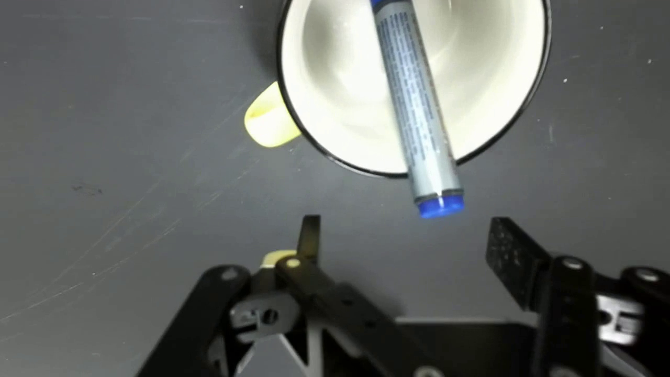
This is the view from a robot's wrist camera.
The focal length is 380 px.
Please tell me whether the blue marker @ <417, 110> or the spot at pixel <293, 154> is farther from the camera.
spot at pixel <293, 154>
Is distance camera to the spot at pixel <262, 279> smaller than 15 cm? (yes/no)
Yes.
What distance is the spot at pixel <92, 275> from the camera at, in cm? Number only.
31.9
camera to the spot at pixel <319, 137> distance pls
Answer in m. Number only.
0.145
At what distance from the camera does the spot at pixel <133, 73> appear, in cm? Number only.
22.3
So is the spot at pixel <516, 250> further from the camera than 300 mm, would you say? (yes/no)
No.
